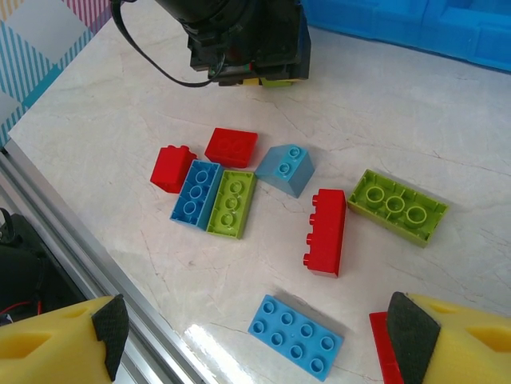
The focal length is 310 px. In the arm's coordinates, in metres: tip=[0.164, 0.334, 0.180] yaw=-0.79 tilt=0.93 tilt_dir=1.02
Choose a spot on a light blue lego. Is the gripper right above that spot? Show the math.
Light blue lego: pixel (304, 342)
Where the gripper would land: (322, 327)
Error right in the image ≈ -0.013 m
Error up in the image ≈ -0.009 m
Image right, in the arm's axes = (cos(yaw), sin(yaw)) = (cos(-0.79), sin(-0.79)) = (0.704, -0.710)
Image up, in the arm's axes = (-sin(yaw), cos(yaw)) = (0.710, 0.704)
Move = error right × image right + error up × image up = -0.013 × (0.704, -0.710) + (-0.009) × (0.710, 0.704) = (-0.016, 0.003) m
Goal = tip + move = (0.164, 0.334) + (-0.016, 0.003) = (0.148, 0.337) m
Distance to move = √((-0.016)² + 0.003²) = 0.016 m
Lined up (within 0.02 m)? 0.016 < 0.02, so yes
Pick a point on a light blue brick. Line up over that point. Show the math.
Light blue brick: pixel (196, 200)
Where the gripper would land: (322, 327)
Error right in the image ≈ -0.106 m
Error up in the image ≈ 0.113 m
Image right, in the arm's axes = (cos(yaw), sin(yaw)) = (cos(-0.79), sin(-0.79)) = (0.704, -0.710)
Image up, in the arm's axes = (-sin(yaw), cos(yaw)) = (0.710, 0.704)
Move = error right × image right + error up × image up = -0.106 × (0.704, -0.710) + 0.113 × (0.710, 0.704) = (0.006, 0.155) m
Goal = tip + move = (0.164, 0.334) + (0.006, 0.155) = (0.170, 0.489) m
Distance to move = √(0.006² + 0.155²) = 0.155 m
Lined up to begin with (within 0.02 m)? 0.155 ≥ 0.02, so no
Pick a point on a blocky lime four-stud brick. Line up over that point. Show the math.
Blocky lime four-stud brick: pixel (400, 208)
Where the gripper would land: (322, 327)
Error right in the image ≈ 0.067 m
Error up in the image ≈ 0.082 m
Image right, in the arm's axes = (cos(yaw), sin(yaw)) = (cos(-0.79), sin(-0.79)) = (0.704, -0.710)
Image up, in the arm's axes = (-sin(yaw), cos(yaw)) = (0.710, 0.704)
Move = error right × image right + error up × image up = 0.067 × (0.704, -0.710) + 0.082 × (0.710, 0.704) = (0.105, 0.010) m
Goal = tip + move = (0.164, 0.334) + (0.105, 0.010) = (0.269, 0.344) m
Distance to move = √(0.105² + 0.010²) = 0.105 m
Lined up to begin with (within 0.02 m)? 0.105 ≥ 0.02, so no
